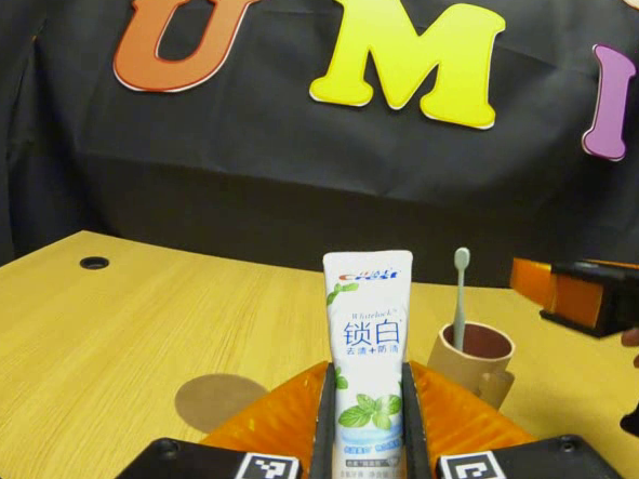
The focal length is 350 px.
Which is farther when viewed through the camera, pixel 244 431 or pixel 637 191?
pixel 637 191

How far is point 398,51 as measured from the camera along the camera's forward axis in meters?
0.509

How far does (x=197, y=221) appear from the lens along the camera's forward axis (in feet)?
1.925

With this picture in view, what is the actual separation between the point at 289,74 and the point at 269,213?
27.4cm

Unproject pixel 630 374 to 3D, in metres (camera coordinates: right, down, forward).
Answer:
(0.431, 0.233, 0.305)

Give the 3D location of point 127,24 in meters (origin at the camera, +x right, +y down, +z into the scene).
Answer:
(-0.408, -0.468, 0.477)

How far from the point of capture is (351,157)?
560 mm

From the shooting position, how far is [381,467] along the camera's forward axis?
107 millimetres

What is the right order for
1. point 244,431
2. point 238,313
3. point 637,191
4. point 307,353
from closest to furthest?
point 244,431, point 307,353, point 238,313, point 637,191

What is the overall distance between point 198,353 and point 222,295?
5.59 inches

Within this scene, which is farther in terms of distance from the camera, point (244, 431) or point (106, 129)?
point (106, 129)

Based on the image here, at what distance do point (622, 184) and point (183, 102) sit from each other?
882 millimetres

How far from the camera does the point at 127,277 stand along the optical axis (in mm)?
464

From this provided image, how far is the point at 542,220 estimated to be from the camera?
1.887ft

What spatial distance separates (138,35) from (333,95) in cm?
42.1

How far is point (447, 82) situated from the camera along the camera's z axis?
1.715 ft

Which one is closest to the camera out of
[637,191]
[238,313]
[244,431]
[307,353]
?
[244,431]

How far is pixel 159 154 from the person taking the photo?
546 millimetres

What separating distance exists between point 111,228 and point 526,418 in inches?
28.76

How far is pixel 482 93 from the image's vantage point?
527mm

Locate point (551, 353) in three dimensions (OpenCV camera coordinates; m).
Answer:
(0.314, 0.186, 0.376)

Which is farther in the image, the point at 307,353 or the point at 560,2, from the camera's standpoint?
the point at 560,2

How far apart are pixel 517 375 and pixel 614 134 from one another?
599mm
